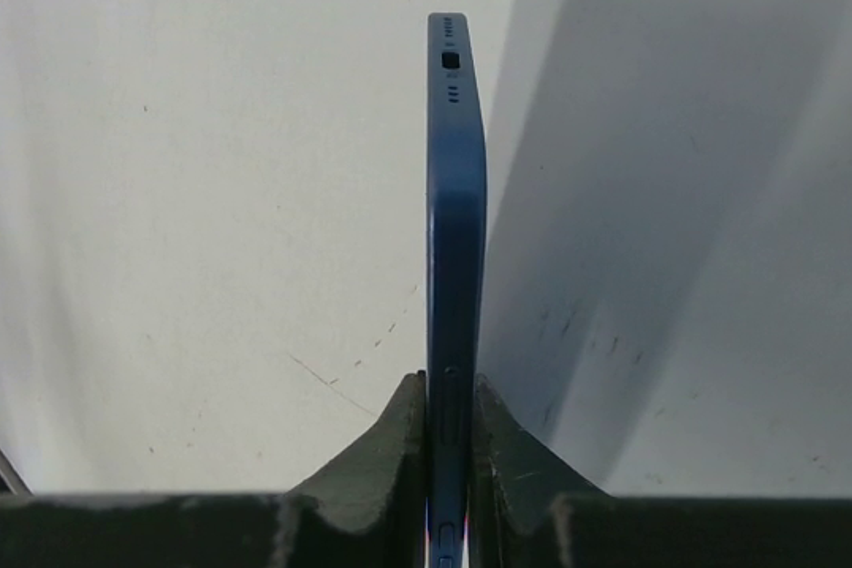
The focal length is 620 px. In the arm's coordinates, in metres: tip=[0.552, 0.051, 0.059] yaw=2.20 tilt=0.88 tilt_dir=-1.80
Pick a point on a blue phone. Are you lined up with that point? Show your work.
Blue phone: at (456, 152)
Spot straight below the gripper: (543, 336)
Offset right in the image ~ 0.036 m (measured in the arm's xy plane; from this camera angle, the point appears left of the landing spot)
Offset up in the image ~ 0.054 m
Image right, in the arm's axes = (cos(yaw), sin(yaw)) = (cos(2.20), sin(2.20)) = (-0.589, 0.808)
Image up, in the arm's axes = (-sin(yaw), cos(yaw)) = (-0.808, -0.589)
Move = offset right * image right + offset up * image up = 0.036 * (-0.589, 0.808) + 0.054 * (-0.808, -0.589) = (-0.065, -0.003) m
New position = tip + move = (0.552, 0.051) + (-0.065, -0.003) = (0.487, 0.048) m
Distance to move = sqrt((-0.065)**2 + (-0.003)**2) = 0.065 m
Lined up (within 0.02 m)? 0.065 >= 0.02, so no
